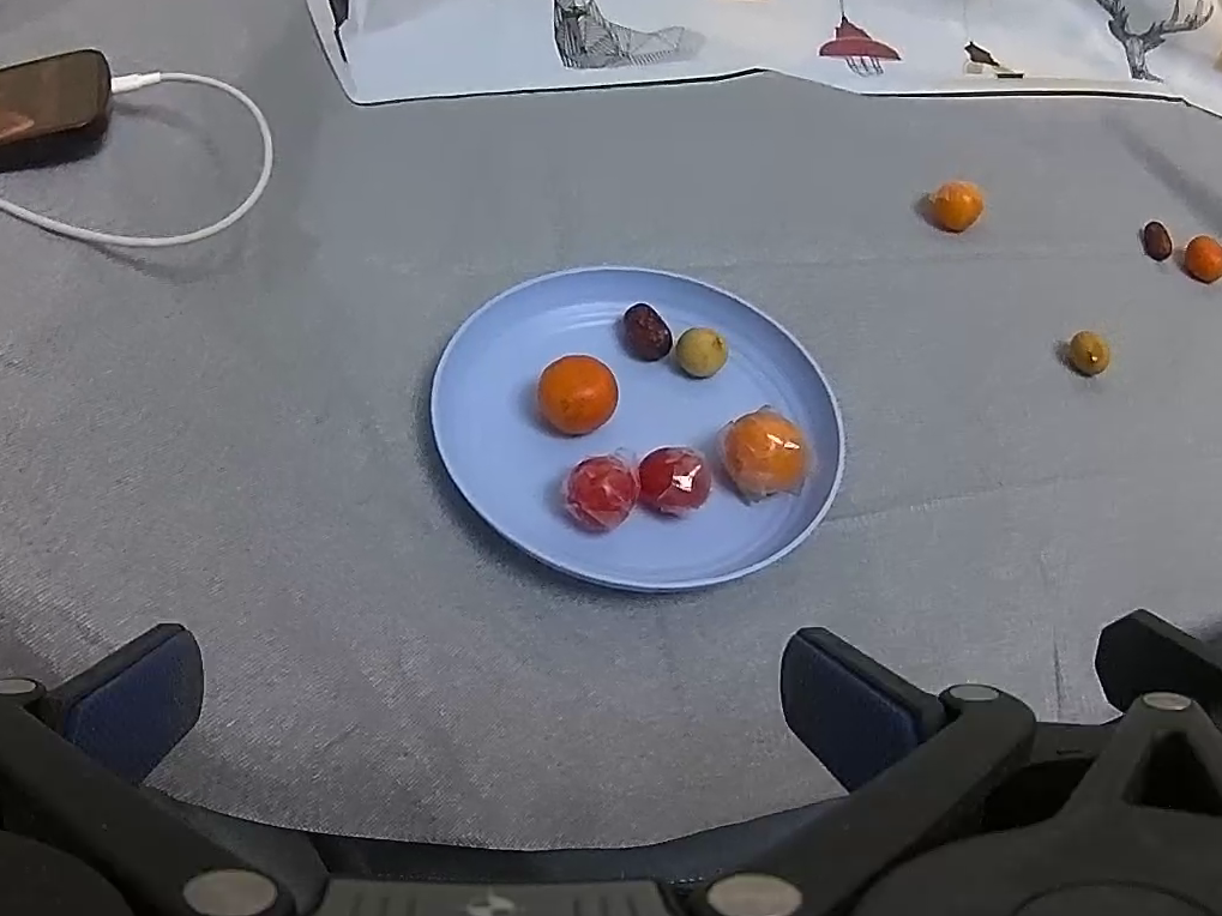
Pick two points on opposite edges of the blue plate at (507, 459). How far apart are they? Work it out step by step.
Physical size ≈ 19.8 cm
Edges: (432, 410), (843, 448)
Size in pixels = √((843 − 432)² + (448 − 410)²) = 413 px
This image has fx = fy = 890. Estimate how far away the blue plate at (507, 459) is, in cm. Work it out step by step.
Distance = focal length × physical size ÷ size in pixels = 890 × 19.8 ÷ 413 = 42.7 cm
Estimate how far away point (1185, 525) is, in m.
0.396
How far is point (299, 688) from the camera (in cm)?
29.3
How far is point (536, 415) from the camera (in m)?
0.435
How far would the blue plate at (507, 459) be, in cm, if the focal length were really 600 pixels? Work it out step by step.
Distance = focal length × physical size ÷ size in pixels = 600 × 19.8 ÷ 413 = 28.8 cm
